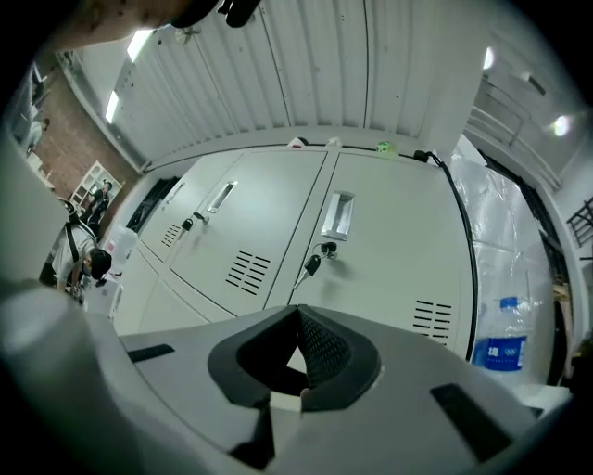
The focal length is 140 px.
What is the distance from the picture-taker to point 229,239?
0.842ft

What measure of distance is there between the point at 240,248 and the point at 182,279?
0.491 ft

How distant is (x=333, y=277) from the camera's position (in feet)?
0.622

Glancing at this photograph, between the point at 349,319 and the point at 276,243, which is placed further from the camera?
the point at 276,243

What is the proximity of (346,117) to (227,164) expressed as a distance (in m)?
1.193

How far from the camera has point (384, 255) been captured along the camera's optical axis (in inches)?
7.41

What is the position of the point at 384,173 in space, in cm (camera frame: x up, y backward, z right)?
(14.2, -26.7, 19.4)

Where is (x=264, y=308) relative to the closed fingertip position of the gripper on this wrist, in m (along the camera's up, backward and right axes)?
(-0.050, -0.079, -0.039)

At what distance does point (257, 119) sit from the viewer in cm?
121.5

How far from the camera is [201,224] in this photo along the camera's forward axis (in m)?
0.296

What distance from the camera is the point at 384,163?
28.1cm

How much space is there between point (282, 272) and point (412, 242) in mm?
214

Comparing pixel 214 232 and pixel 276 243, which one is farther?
pixel 214 232

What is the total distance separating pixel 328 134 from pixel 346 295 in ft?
4.490

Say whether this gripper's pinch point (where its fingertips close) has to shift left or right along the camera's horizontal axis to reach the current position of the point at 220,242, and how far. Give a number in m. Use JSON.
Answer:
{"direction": "left", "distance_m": 0.143}

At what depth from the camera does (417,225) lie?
198mm

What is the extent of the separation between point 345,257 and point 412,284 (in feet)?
0.354

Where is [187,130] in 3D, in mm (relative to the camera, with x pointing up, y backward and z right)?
(1609, -1480, -1649)

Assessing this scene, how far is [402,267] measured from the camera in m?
0.174

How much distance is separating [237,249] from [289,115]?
1.479 meters

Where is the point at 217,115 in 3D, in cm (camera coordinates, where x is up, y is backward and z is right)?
(145.9, -123.1, -95.6)

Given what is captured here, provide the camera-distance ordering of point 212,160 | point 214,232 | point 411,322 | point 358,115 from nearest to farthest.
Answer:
point 411,322
point 214,232
point 212,160
point 358,115

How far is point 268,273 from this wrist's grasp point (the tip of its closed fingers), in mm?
111

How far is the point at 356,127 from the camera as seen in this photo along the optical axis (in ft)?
3.356

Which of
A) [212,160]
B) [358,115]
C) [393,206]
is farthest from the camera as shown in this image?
[358,115]

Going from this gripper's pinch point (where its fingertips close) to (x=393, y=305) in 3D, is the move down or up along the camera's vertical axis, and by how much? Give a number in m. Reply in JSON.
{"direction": "down", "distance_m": 0.039}

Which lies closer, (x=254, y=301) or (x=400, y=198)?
(x=254, y=301)
